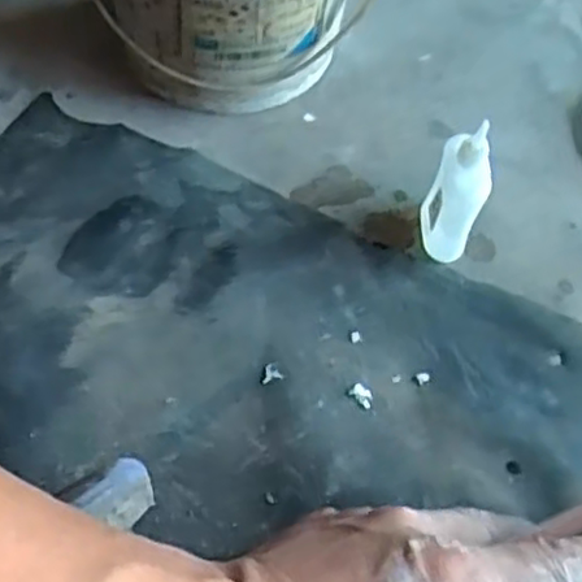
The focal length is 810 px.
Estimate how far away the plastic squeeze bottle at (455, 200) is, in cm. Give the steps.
Opposite edges: (487, 119), (431, 259)
True span ≈ 8.9 cm
Apparent span = √((487 - 431)² + (259 - 119)²) = 151 px
Depth = focal length × true span / apparent span = 810 × 8.9 / 151 = 47.7 cm
